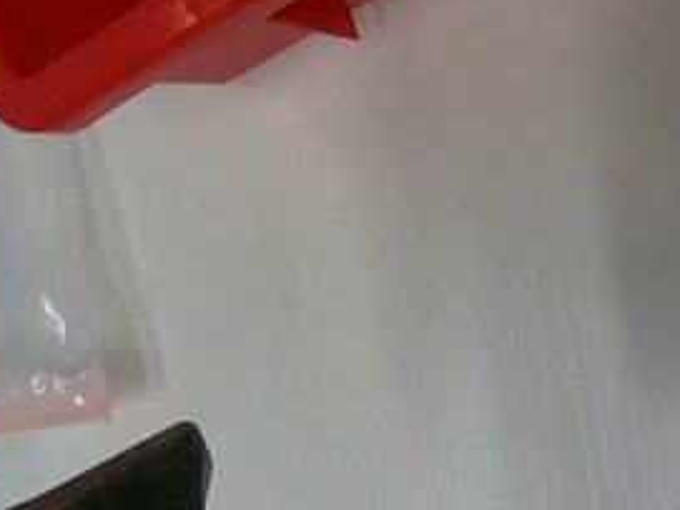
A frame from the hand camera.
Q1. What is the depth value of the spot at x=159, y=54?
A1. Estimated at 25 centimetres.

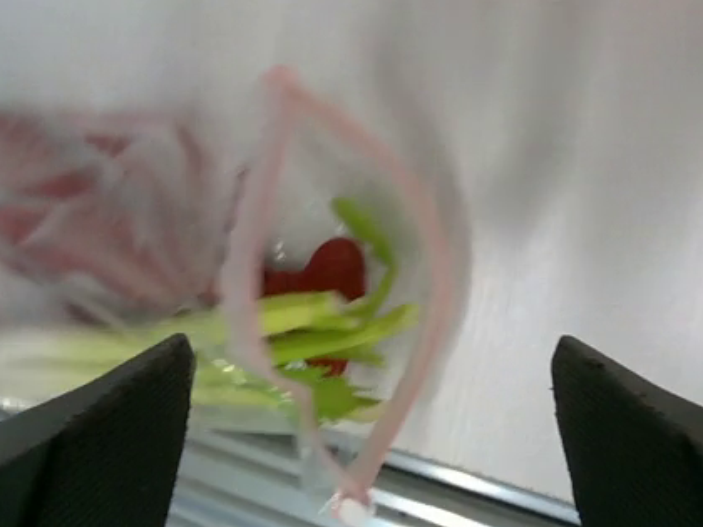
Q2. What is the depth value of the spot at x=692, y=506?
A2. Estimated at 8 centimetres.

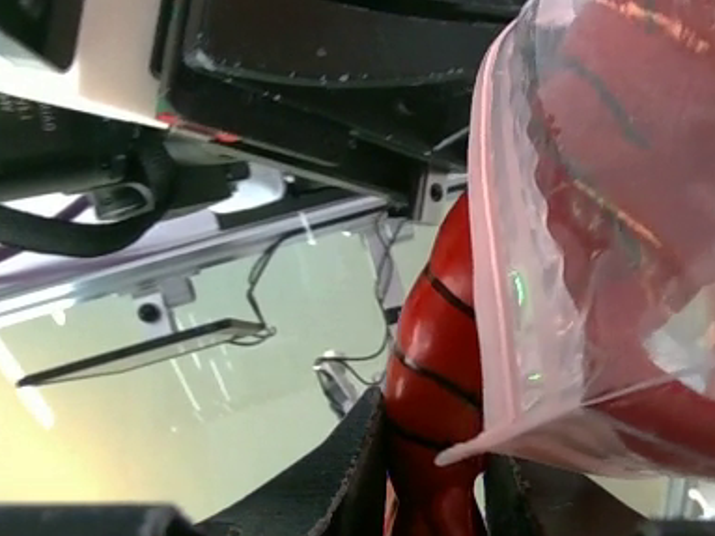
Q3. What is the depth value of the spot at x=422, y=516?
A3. Estimated at 12 centimetres.

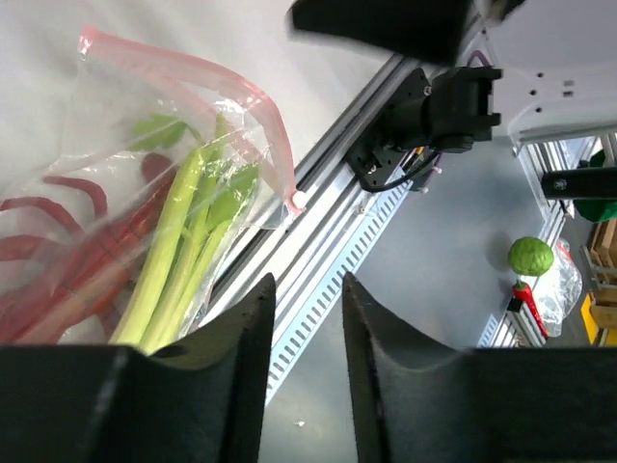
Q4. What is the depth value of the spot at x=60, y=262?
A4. Estimated at 29 centimetres.

